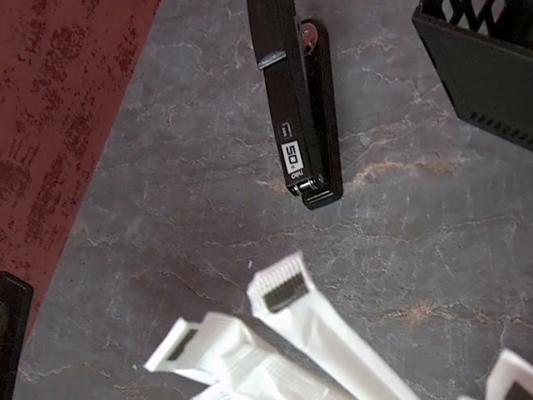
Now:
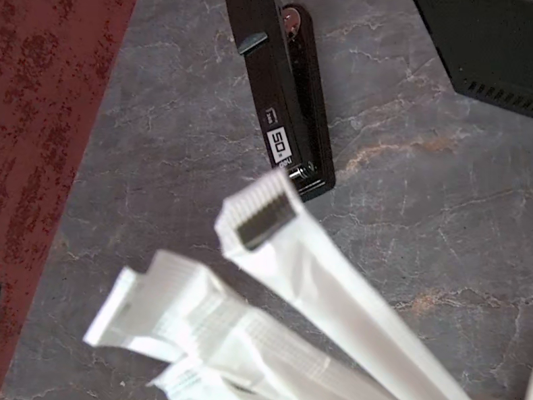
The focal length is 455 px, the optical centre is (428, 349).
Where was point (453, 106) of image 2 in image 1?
[456, 131]
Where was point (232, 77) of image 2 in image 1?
[250, 84]
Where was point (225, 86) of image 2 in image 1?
[243, 91]
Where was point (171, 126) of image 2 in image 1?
[190, 125]
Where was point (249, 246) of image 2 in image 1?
[272, 310]
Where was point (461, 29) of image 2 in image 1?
[463, 69]
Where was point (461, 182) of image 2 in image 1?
[458, 203]
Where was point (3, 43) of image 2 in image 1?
[33, 35]
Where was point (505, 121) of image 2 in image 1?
[502, 149]
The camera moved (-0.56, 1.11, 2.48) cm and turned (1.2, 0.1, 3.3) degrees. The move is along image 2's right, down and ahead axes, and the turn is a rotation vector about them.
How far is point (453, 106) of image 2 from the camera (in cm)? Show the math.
Match in image 1: (456, 131)
Lens distortion: small, but non-square pixels can throw off triangulation
Depth by eye ≈ 29.7 cm
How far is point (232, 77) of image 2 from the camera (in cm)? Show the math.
Match in image 1: (250, 84)
Lens distortion: small, but non-square pixels can throw off triangulation
Depth by eye ≈ 37.6 cm
